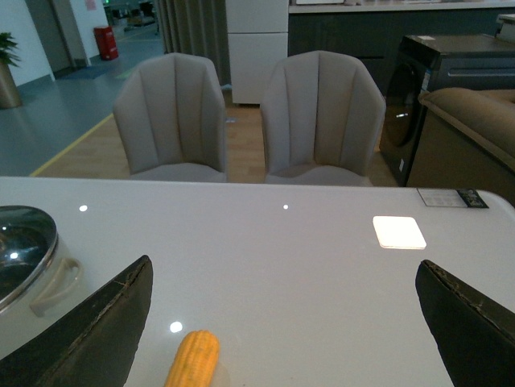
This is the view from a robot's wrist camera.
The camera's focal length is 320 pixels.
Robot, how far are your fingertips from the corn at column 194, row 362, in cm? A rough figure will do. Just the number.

33

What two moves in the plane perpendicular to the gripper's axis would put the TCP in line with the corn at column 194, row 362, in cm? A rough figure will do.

8 to the left, then 28 down

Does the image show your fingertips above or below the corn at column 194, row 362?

above

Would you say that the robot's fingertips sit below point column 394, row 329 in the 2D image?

no

